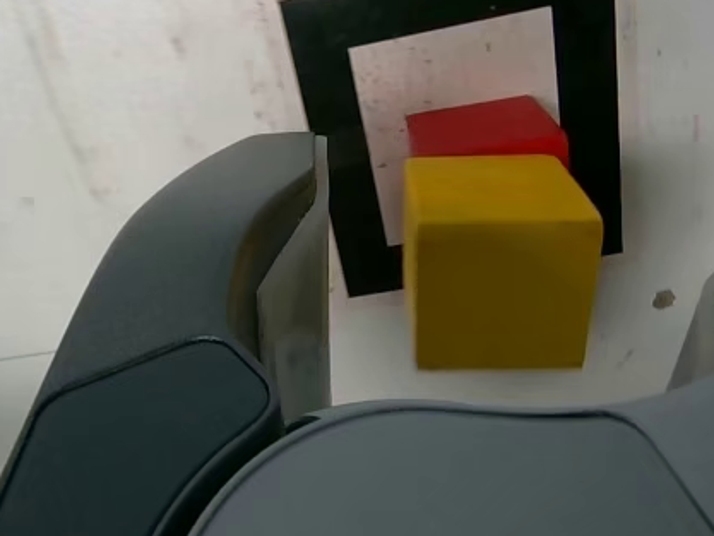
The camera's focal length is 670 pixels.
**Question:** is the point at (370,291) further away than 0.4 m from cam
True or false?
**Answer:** false

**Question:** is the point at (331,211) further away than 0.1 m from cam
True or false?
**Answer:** true

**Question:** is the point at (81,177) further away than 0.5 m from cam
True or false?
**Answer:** false

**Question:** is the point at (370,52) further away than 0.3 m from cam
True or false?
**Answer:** false

